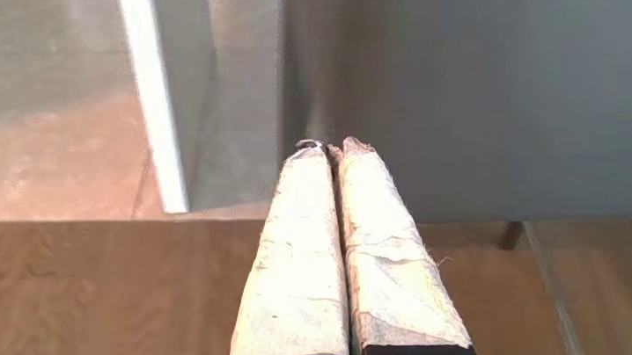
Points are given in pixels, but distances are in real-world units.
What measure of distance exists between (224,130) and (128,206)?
293 millimetres

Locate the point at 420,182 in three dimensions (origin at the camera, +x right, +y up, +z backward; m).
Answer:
(0.057, -0.003, -0.323)

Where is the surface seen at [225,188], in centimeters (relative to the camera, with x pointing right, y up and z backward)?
(-18.1, -2.1, -112.7)

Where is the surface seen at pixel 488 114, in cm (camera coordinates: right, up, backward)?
(8.5, 3.1, -28.9)

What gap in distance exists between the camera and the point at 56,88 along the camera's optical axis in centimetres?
136.0

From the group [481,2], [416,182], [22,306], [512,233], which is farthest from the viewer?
[512,233]

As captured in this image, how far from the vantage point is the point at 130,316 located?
0.90m

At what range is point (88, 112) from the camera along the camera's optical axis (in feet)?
4.24

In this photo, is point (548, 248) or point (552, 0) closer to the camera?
point (552, 0)

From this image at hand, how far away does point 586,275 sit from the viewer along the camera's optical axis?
1.01 meters

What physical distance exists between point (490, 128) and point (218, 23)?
143.2cm

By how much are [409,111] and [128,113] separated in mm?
1122

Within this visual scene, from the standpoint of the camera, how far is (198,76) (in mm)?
1213

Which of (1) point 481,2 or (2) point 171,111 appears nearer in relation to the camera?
(1) point 481,2

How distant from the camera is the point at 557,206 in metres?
0.34

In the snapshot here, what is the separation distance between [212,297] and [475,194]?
689 mm

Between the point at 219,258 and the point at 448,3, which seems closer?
the point at 448,3

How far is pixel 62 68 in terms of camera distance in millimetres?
1428

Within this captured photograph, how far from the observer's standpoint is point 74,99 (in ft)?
4.35

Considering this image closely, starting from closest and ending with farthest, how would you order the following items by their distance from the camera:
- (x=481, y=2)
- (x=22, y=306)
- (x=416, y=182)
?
(x=481, y=2), (x=416, y=182), (x=22, y=306)

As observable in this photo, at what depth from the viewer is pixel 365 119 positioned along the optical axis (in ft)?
0.96

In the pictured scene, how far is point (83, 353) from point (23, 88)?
0.79 meters

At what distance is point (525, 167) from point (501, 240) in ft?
2.57
